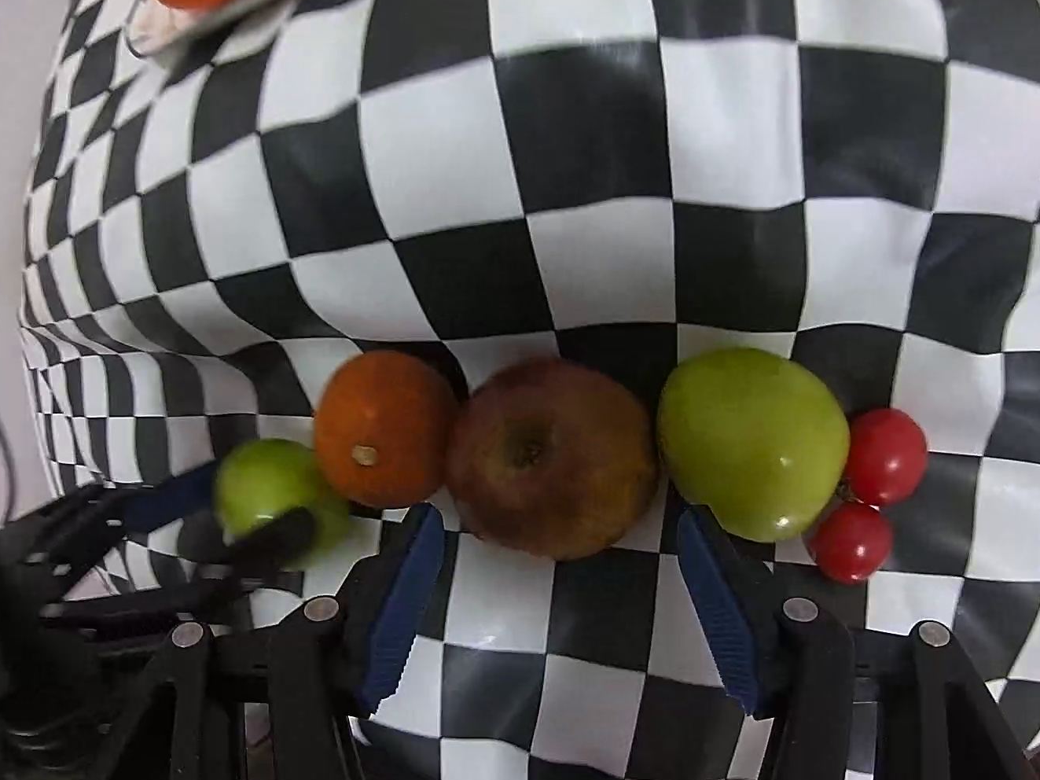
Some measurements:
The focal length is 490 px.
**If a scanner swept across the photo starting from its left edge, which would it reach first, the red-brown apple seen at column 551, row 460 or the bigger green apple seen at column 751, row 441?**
The red-brown apple.

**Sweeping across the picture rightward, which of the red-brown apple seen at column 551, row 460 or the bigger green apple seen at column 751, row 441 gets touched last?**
The bigger green apple.

